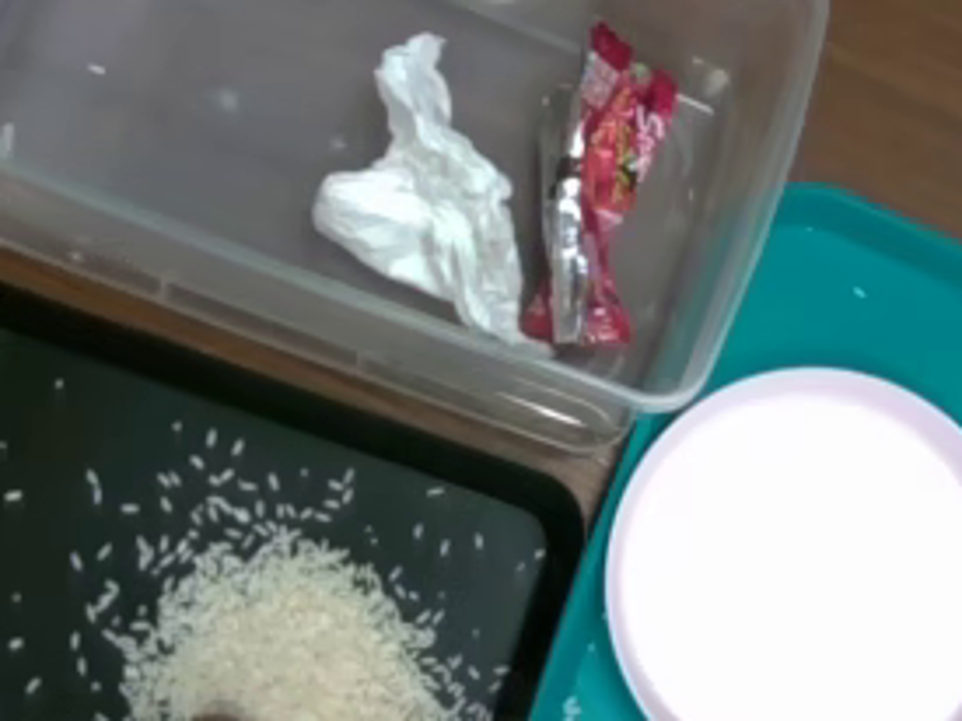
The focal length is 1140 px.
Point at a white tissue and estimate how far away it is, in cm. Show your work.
Pixel: (414, 215)
Endpoints: (346, 250), (502, 177)
Size in the image = √((502 − 346)² + (250 − 177)²) = 172 px
Physical size ≈ 6.8 cm
Depth = focal length × physical size ÷ size in the image = 1140 × 6.8 ÷ 172 = 45.1 cm
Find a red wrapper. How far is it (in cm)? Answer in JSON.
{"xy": [624, 96], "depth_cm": 47.8}
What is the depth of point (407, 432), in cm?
44.9
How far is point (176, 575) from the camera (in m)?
0.45
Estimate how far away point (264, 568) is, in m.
0.46
